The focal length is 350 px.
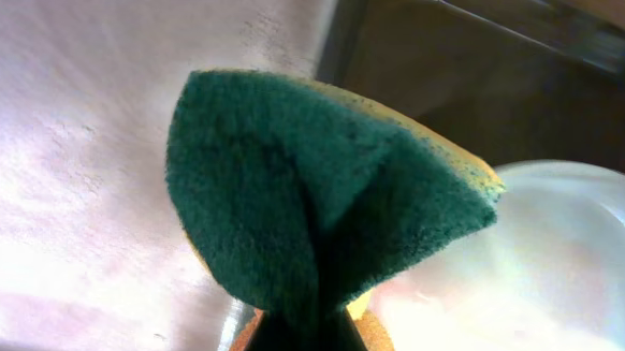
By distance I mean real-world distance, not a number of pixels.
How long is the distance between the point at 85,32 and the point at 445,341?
232mm

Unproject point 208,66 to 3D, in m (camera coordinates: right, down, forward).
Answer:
(-0.047, -0.049, 0.156)

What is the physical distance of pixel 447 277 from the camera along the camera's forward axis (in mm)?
186

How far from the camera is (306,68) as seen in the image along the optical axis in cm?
16.3

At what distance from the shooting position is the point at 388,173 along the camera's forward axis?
0.257 ft

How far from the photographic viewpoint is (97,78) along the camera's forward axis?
0.149 meters

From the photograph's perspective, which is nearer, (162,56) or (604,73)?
(162,56)

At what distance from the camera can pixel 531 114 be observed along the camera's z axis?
0.190 meters

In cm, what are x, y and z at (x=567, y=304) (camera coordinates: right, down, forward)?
(14.9, 7.5, 20.1)

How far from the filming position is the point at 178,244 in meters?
0.162

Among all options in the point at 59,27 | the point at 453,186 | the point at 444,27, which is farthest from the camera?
the point at 444,27

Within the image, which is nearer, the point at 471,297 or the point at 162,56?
the point at 162,56

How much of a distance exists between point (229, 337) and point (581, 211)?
0.203 meters

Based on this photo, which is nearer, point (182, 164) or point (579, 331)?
point (182, 164)

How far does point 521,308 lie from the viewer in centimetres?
19.7

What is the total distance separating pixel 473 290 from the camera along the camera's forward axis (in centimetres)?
19.0

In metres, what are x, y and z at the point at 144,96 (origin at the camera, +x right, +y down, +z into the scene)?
(-0.074, -0.035, 0.153)

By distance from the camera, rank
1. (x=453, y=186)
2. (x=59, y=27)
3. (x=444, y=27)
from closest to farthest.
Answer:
(x=453, y=186)
(x=59, y=27)
(x=444, y=27)

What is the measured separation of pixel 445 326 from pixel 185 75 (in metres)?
0.185

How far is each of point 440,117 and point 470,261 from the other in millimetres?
79

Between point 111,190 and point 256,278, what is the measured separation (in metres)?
0.110

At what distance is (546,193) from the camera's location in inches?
7.52

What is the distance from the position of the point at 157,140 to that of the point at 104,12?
0.057 m
